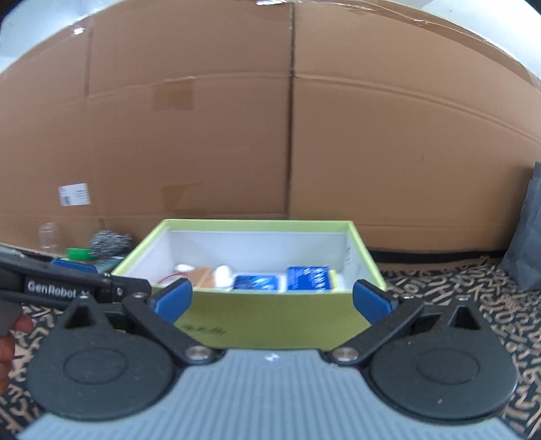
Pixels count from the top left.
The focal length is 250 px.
### Please tell me the depth of the blue packs at column 257, row 283 as seen from the camera. [centimetres]
27.8 cm

### How far from the camera would you say the black-and-tan patterned cloth at column 456, row 281 is in centimetres?
34.1 cm

